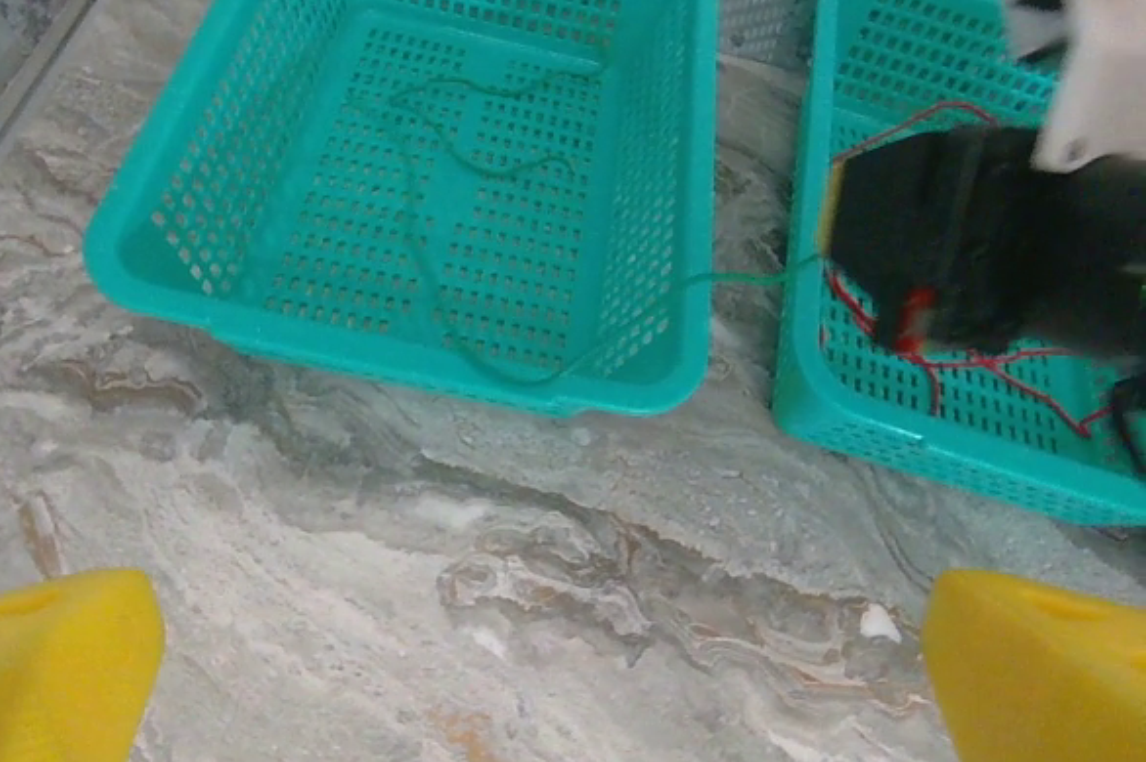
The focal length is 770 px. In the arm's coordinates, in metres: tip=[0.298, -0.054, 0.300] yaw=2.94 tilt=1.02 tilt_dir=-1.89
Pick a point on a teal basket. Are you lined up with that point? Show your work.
Teal basket: pixel (306, 221)
Spot straight below the gripper: (424, 748)
Error right in the picture ≈ -0.090 m
Error up in the picture ≈ 0.270 m
Picture right, in the arm's axes = (cos(yaw), sin(yaw)) = (cos(2.94), sin(2.94)) = (-0.980, 0.200)
Picture up, in the arm's axes = (-sin(yaw), cos(yaw)) = (-0.200, -0.980)
Move = error right · picture right + error up · picture up = -0.090 · (-0.980, 0.200) + 0.270 · (-0.200, -0.980) = (0.034, -0.283) m
New position = tip + move = (0.298, -0.054) + (0.034, -0.283) = (0.332, -0.337) m
Distance to move = √(0.034² + (-0.283)²) = 0.285 m
Lined up (within 0.02 m)? 0.285 ≥ 0.02, so no
